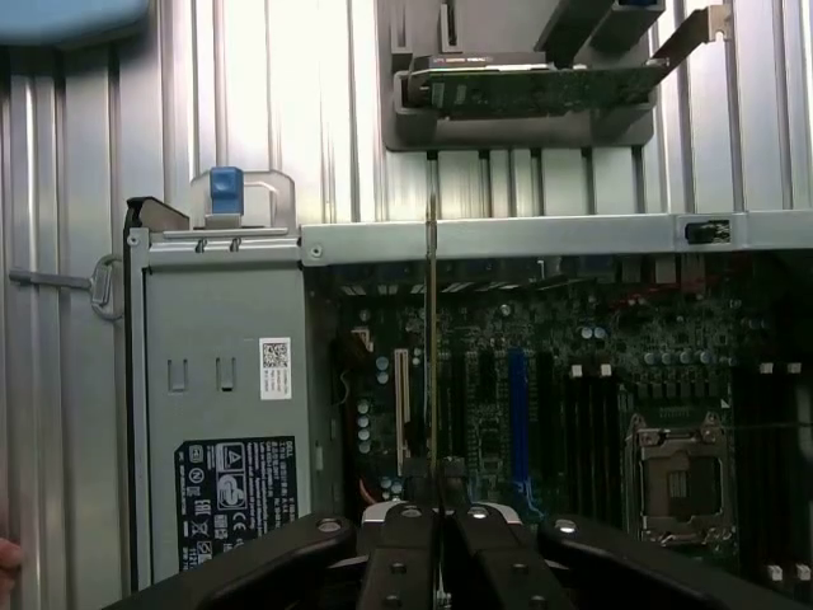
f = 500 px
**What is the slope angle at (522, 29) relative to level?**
0 deg

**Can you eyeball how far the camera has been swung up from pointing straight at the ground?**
3 deg

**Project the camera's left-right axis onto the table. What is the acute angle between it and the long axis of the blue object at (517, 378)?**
90 deg

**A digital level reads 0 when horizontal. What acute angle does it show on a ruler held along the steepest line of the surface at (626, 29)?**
85 deg

